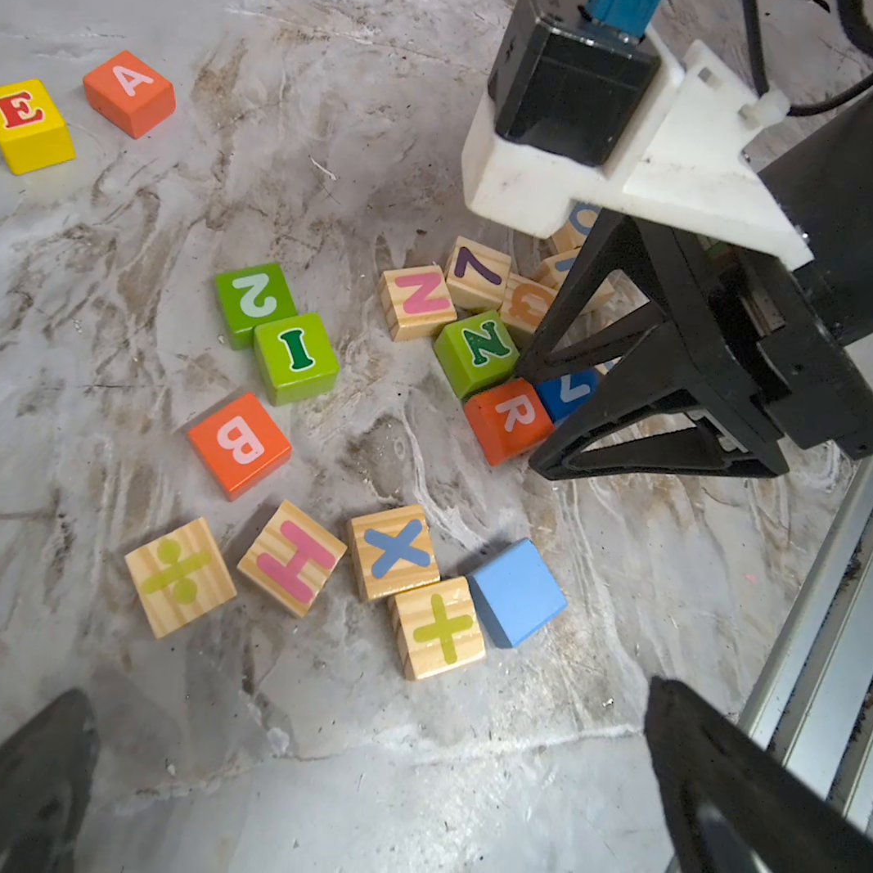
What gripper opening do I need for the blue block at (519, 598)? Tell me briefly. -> Close to 3.4 cm.
